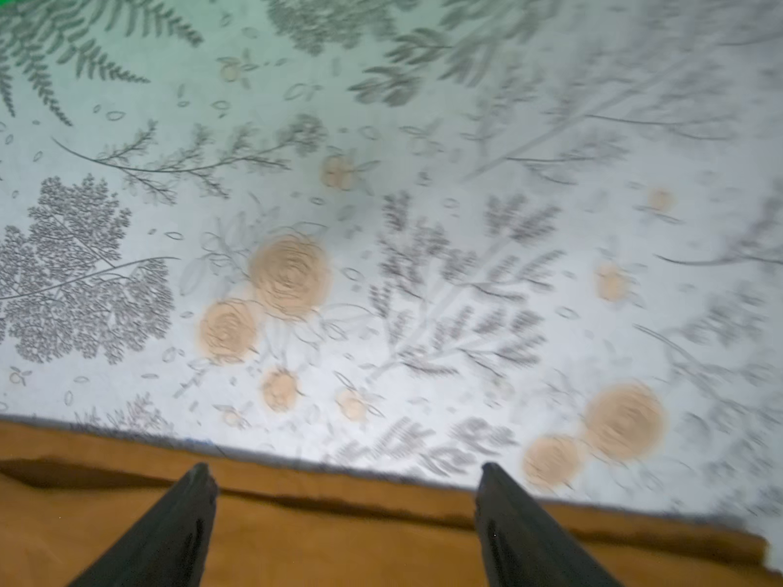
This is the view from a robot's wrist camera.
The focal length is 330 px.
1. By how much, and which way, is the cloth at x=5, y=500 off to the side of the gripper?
17.9 centimetres left
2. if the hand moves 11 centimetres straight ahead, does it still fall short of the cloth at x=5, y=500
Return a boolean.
false
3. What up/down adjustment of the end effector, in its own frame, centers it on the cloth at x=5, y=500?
7.9 centimetres down
